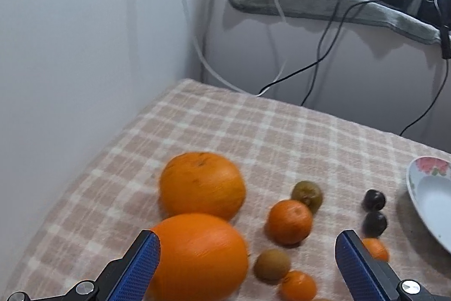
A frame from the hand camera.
1. To help a person at the camera spot the large orange @ <204, 256>, should I tell them it's left or right of the small orange fruit @ <290, 221>?
Left.
2. Suppose a pointer is wrongly resting on the large orange @ <204, 256> instead of the small orange fruit @ <290, 221>. To fix it, should it slide left or right in the picture?
Right.
